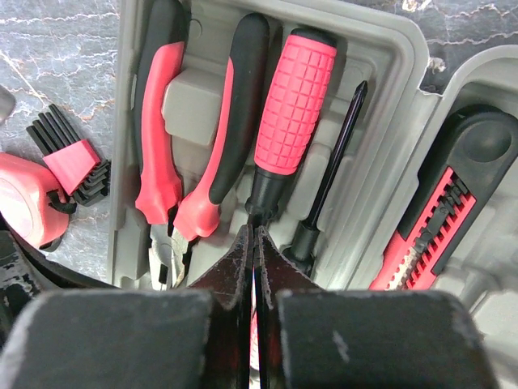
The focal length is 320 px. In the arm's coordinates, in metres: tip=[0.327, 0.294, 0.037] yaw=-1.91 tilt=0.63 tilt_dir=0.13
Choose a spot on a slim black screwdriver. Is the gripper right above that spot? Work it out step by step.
Slim black screwdriver: at (334, 155)
Going straight down, the gripper lands at: (255, 230)
Offset right in the image ≈ 0.034 m
Offset up in the image ≈ 0.038 m
Image right, in the arm's axes = (cos(yaw), sin(yaw)) = (cos(-1.91), sin(-1.91)) = (-0.333, -0.943)
Image up, in the arm's axes = (-sin(yaw), cos(yaw)) = (0.943, -0.333)
Move = offset right × image right + offset up × image up = 0.034 × (-0.333, -0.943) + 0.038 × (0.943, -0.333) = (0.025, -0.045) m
Goal = tip + move = (0.327, 0.294) + (0.025, -0.045) = (0.352, 0.249) m
Length of the move = √(0.025² + (-0.045)²) = 0.051 m
Lined up (within 0.02 m)? 0.051 ≥ 0.02, so no
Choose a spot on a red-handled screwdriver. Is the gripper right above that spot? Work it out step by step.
Red-handled screwdriver: at (293, 97)
Going straight down, the gripper lands at: (255, 230)
Offset right in the image ≈ 0.018 m
Offset up in the image ≈ 0.060 m
Image right, in the arm's axes = (cos(yaw), sin(yaw)) = (cos(-1.91), sin(-1.91)) = (-0.333, -0.943)
Image up, in the arm's axes = (-sin(yaw), cos(yaw)) = (0.943, -0.333)
Move = offset right × image right + offset up × image up = 0.018 × (-0.333, -0.943) + 0.060 × (0.943, -0.333) = (0.051, -0.037) m
Goal = tip + move = (0.327, 0.294) + (0.051, -0.037) = (0.378, 0.257) m
Length of the move = √(0.051² + (-0.037)²) = 0.063 m
Lined up (within 0.02 m)? 0.063 ≥ 0.02, so no
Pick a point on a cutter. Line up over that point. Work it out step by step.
Cutter: at (433, 219)
Going straight down, the gripper lands at: (255, 230)
Offset right in the image ≈ 0.076 m
Offset up in the image ≈ 0.014 m
Image right, in the arm's axes = (cos(yaw), sin(yaw)) = (cos(-1.91), sin(-1.91)) = (-0.333, -0.943)
Image up, in the arm's axes = (-sin(yaw), cos(yaw)) = (0.943, -0.333)
Move = offset right × image right + offset up × image up = 0.076 × (-0.333, -0.943) + 0.014 × (0.943, -0.333) = (-0.012, -0.076) m
Goal = tip + move = (0.327, 0.294) + (-0.012, -0.076) = (0.315, 0.218) m
Length of the move = √((-0.012)² + (-0.076)²) = 0.077 m
Lined up before the move (within 0.02 m)? 0.077 ≥ 0.02, so no
